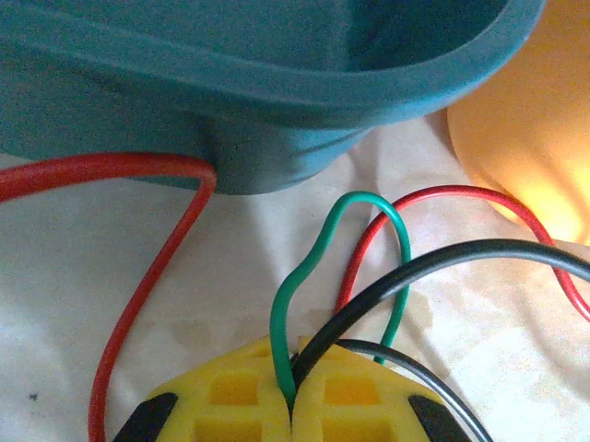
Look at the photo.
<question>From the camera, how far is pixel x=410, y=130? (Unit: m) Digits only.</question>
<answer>0.128</answer>
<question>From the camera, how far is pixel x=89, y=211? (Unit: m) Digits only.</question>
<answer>0.095</answer>
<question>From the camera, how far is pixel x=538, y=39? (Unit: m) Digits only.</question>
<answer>0.085</answer>
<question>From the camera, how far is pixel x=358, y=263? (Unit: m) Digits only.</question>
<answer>0.108</answer>
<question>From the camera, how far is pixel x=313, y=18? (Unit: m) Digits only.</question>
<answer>0.127</answer>
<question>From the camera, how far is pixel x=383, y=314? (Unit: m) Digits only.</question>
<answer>0.107</answer>
